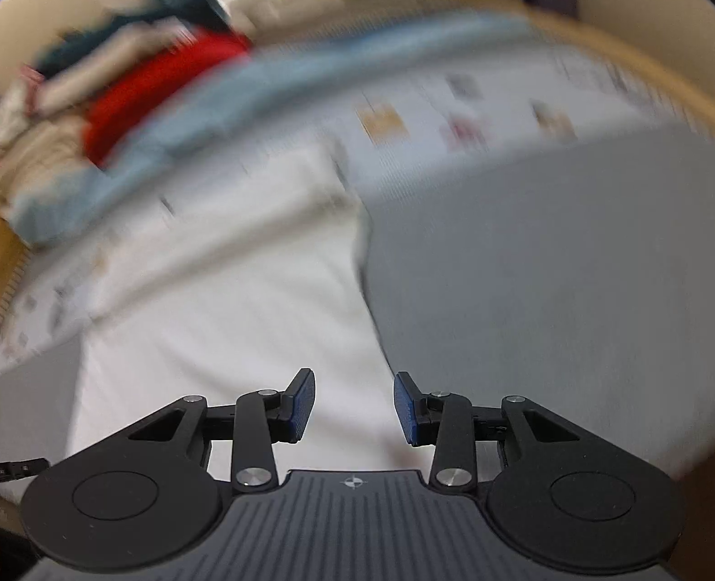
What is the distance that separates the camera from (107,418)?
0.33m

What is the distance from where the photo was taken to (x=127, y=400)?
33.2 cm

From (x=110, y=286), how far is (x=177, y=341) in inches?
11.21

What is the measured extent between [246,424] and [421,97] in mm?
606

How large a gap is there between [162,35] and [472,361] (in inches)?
47.20

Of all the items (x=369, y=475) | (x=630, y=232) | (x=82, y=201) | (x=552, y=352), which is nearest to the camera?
(x=369, y=475)

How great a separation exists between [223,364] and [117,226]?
0.60 m

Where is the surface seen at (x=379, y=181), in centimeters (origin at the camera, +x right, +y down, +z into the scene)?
(2.9, -13.8, 41.6)

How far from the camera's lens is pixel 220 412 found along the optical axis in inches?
3.42

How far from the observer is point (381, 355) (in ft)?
0.90

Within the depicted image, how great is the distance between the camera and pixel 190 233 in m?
0.49

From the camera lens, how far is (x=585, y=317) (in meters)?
0.23

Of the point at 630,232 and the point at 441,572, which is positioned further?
the point at 630,232

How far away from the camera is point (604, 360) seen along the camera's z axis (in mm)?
209

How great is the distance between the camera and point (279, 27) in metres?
1.01

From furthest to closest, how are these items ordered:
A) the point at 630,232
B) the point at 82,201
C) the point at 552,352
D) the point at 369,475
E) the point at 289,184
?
1. the point at 82,201
2. the point at 289,184
3. the point at 630,232
4. the point at 552,352
5. the point at 369,475

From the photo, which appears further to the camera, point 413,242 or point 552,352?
point 413,242

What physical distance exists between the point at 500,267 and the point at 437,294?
64mm

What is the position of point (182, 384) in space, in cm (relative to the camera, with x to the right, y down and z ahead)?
(-18.6, 10.0, 32.0)

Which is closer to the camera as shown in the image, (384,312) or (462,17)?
(384,312)

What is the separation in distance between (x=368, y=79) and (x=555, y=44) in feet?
1.65

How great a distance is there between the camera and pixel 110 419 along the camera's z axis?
0.32m

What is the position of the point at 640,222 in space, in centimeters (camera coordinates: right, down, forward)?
(29.8, -7.3, 26.2)
